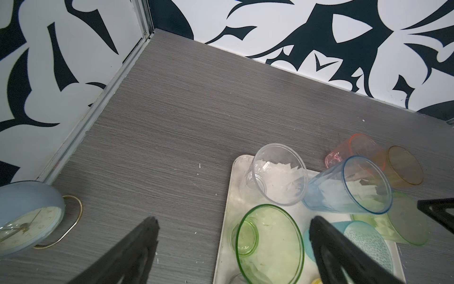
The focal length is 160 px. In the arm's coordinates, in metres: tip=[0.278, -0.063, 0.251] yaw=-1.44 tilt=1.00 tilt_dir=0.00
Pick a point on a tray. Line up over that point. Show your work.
Tray: pixel (226, 269)
Going straight down, the gripper lands at: (205, 231)
Offset right in the image ~ 0.039 m
Offset up in the image ~ -0.054 m
Image right, in the arm's axes = (cos(yaw), sin(yaw)) = (cos(-1.44), sin(-1.44)) = (0.130, -0.991)
Image up, in the arm's axes = (-sin(yaw), cos(yaw)) = (0.991, 0.130)
Move = offset right * image right + offset up * image up = 0.039 * (0.130, -0.991) + (-0.054) * (0.991, 0.130) = (-0.048, -0.046) m
Goal = tip + move = (0.278, -0.063) + (-0.048, -0.046) = (0.230, -0.109) m
Length of the move = sqrt((-0.048)**2 + (-0.046)**2) = 0.066 m
Lined up to begin with (within 0.02 m)? 0.066 >= 0.02, so no
